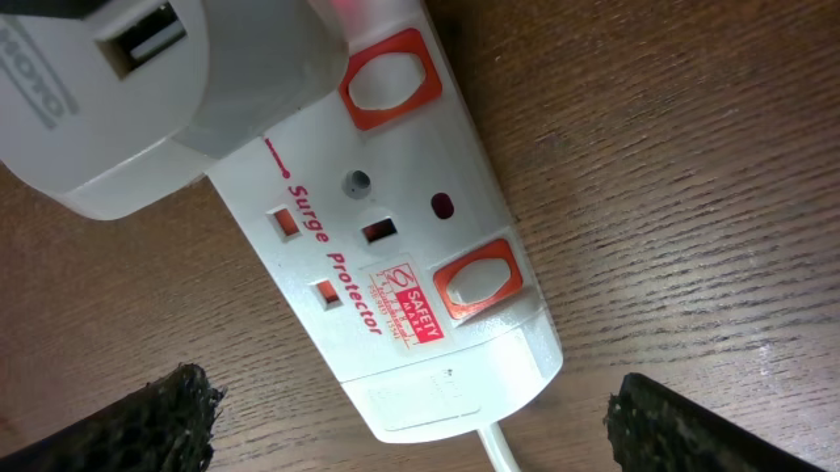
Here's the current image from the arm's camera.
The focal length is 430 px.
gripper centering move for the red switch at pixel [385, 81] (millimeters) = 7 to the left / 63 up
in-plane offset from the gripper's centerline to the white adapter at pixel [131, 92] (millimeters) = 44 to the left / 64 up
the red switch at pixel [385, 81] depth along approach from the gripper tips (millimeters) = 28
